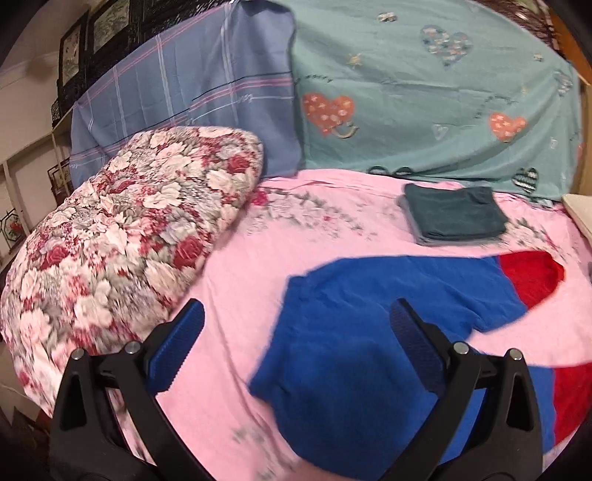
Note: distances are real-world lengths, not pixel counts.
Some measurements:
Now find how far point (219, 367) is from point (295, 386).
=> about 10.4cm
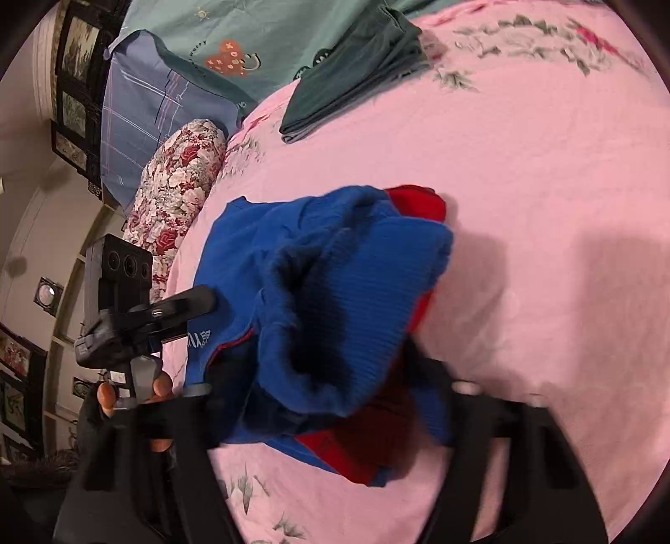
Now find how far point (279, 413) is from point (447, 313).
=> about 7.8cm
